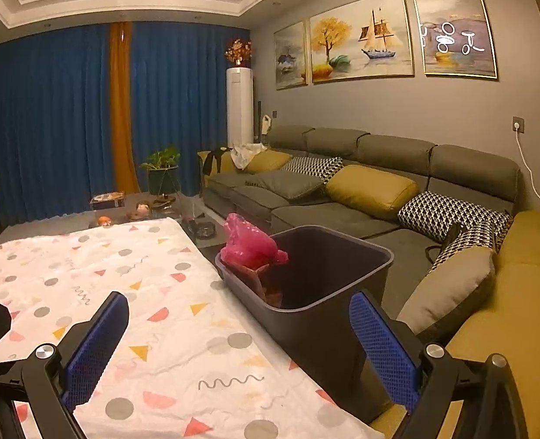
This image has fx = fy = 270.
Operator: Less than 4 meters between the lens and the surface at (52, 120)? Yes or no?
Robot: Yes
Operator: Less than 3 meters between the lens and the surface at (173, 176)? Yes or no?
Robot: Yes
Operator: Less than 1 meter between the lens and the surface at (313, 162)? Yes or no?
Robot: No
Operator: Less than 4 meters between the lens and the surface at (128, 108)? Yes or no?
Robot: Yes
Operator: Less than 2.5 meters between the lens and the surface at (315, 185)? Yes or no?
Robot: Yes
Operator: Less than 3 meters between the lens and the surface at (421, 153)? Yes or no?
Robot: Yes
